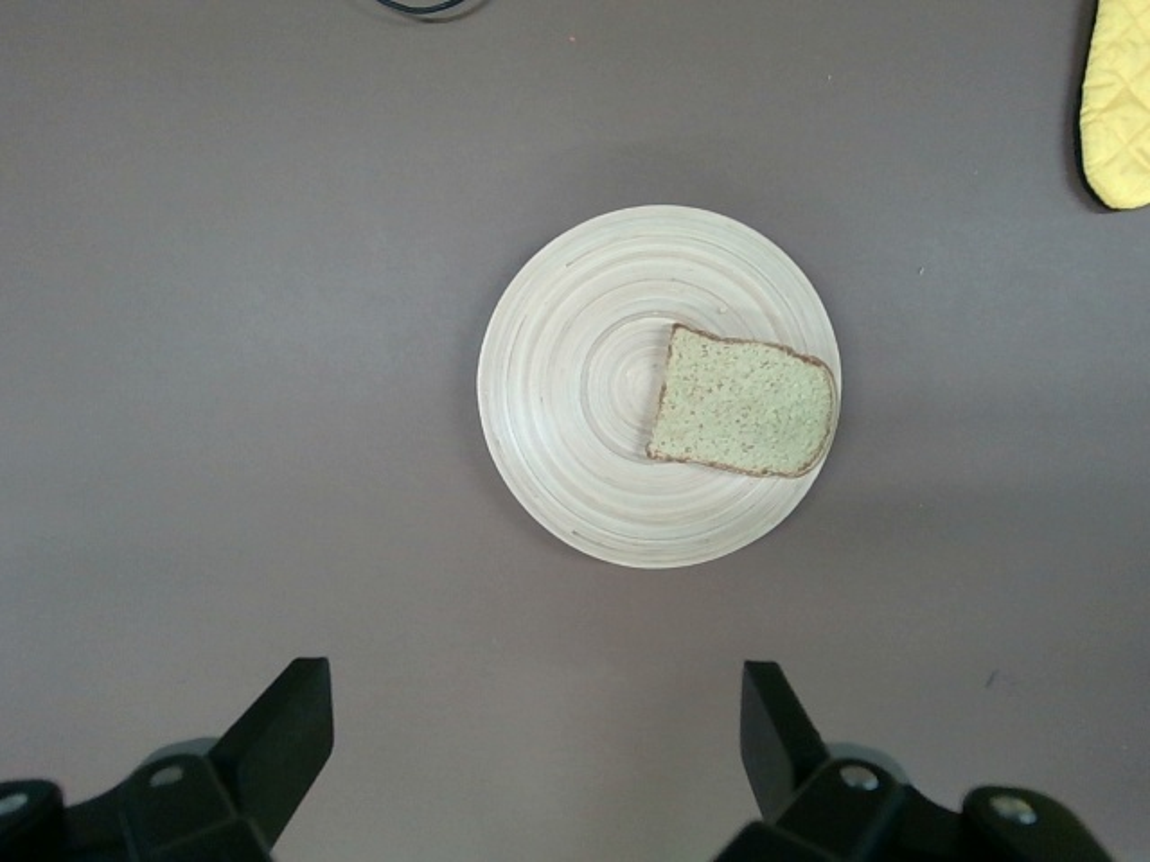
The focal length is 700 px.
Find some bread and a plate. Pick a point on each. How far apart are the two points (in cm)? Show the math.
Bread: at (744, 404), depth ≈ 58.3 cm
Plate: at (572, 354), depth ≈ 60.7 cm
Offset in the image plane ≈ 15.1 cm
Depth offset = 60.7 − 58.3 = 2.4 cm
Straight-line distance = √(offset in the image plane² + depth offset²) = √(15.1² + 2.4²) = 15.3 cm
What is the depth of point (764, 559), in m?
0.636
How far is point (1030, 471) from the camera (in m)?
0.612
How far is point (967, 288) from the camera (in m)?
0.596
